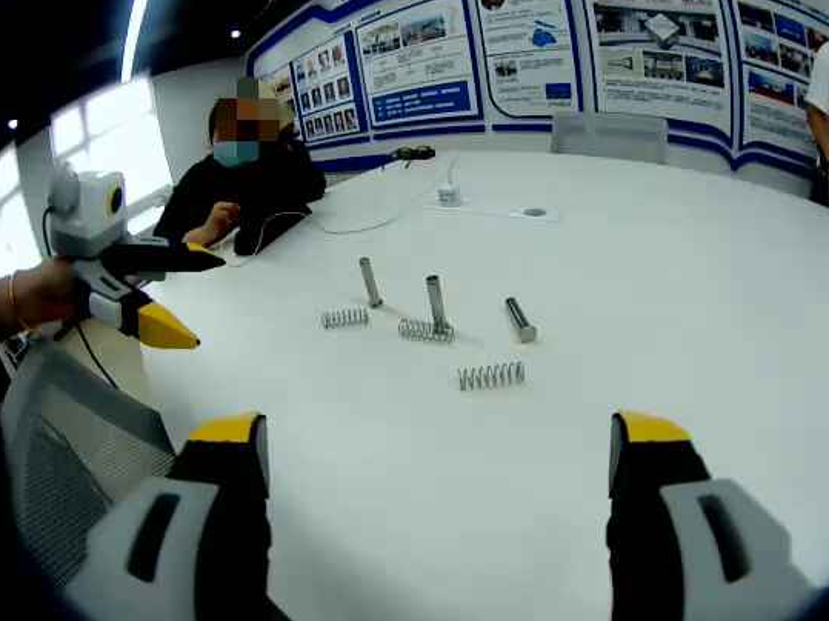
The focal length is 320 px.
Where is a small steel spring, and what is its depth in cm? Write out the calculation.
Position in the image: (505, 374)
Endpoints: (460, 381), (523, 371)
Apparent size = sqrt((523 - 460)^2 + (381 - 371)^2) = 64 px
True size ≈ 5.0 cm
Depth = focal length * true size / apparent size = 320 * 5.0 / 64 = 25.0 cm
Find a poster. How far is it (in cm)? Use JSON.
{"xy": [525, 25], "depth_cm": 170.2}
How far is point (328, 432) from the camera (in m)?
0.21
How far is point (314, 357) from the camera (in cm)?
29.3
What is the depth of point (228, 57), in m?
3.27
